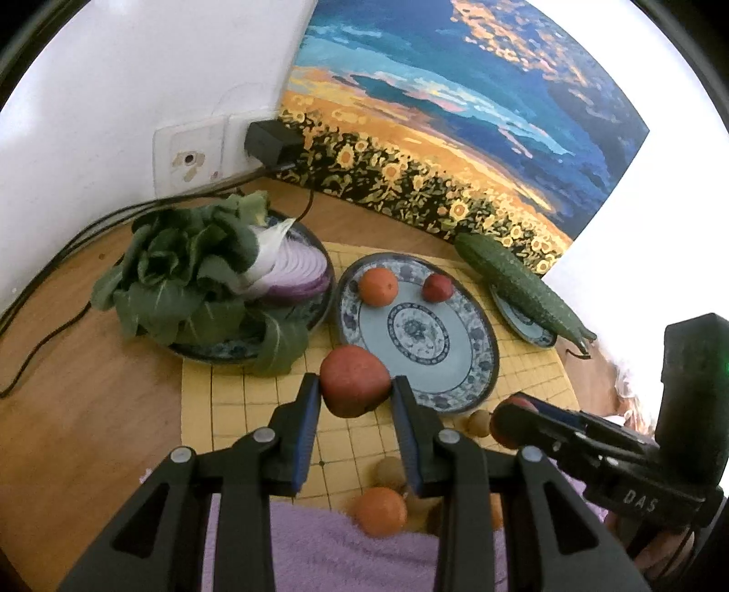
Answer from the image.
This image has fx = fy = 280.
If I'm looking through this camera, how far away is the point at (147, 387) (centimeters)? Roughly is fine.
15 cm
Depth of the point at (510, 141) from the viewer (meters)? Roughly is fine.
0.27 m
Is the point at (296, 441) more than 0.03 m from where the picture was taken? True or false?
true
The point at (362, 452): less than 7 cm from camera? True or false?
false
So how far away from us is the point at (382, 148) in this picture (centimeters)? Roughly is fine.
31 cm
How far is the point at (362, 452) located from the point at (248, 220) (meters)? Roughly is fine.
0.21 m
